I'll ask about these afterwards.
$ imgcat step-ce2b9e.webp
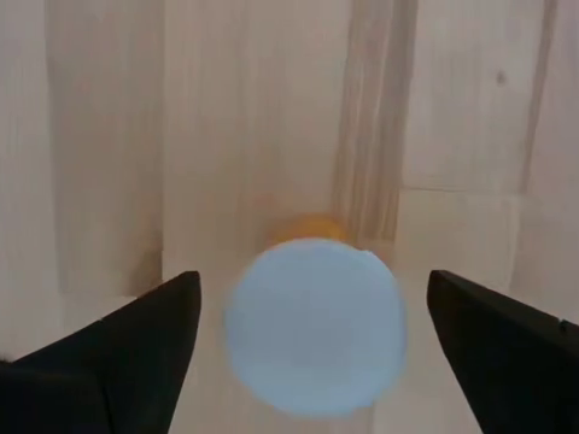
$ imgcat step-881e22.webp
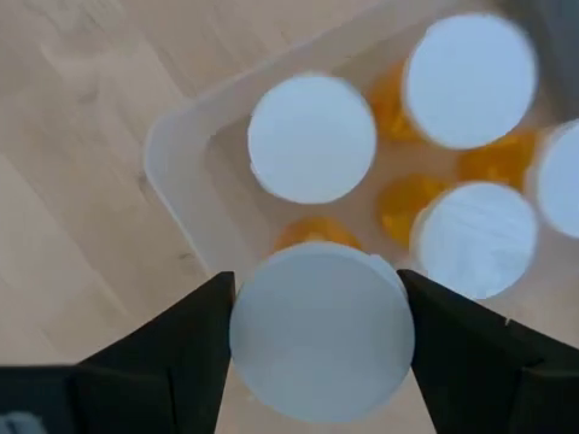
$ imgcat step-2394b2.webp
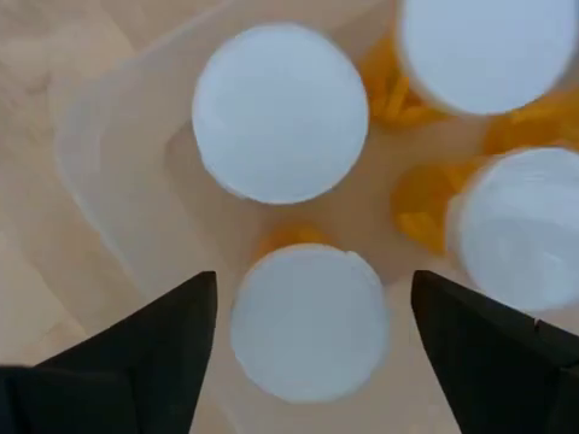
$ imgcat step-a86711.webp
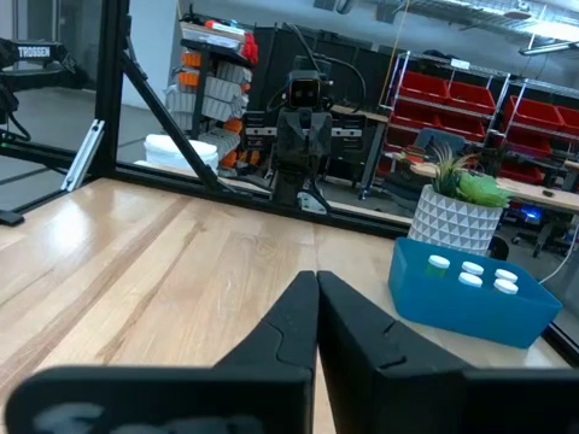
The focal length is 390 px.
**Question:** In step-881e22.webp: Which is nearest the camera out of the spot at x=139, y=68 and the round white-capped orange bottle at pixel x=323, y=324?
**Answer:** The round white-capped orange bottle at pixel x=323, y=324.

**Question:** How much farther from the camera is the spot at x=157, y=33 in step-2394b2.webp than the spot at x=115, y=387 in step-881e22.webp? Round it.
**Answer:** 11 cm.

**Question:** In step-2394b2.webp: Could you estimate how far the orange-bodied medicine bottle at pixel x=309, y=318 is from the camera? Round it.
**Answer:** 11 cm.

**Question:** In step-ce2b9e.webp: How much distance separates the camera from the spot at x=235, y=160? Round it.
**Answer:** 15 cm.

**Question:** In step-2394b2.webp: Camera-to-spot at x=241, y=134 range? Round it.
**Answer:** 10 cm.

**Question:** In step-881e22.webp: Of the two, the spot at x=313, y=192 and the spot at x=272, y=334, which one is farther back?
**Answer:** The spot at x=313, y=192.

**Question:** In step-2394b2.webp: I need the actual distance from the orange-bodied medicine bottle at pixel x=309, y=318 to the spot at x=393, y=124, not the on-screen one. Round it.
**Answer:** 9 cm.

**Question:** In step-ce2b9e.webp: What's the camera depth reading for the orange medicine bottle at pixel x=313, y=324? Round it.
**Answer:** 9 cm.

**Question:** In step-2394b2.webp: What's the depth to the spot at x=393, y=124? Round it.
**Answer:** 16 cm.

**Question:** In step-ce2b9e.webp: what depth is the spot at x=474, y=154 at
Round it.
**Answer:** 15 cm.

